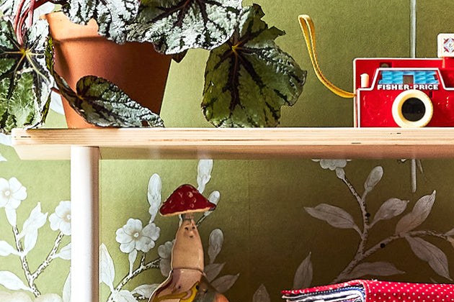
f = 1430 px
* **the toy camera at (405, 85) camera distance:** 1.4 m
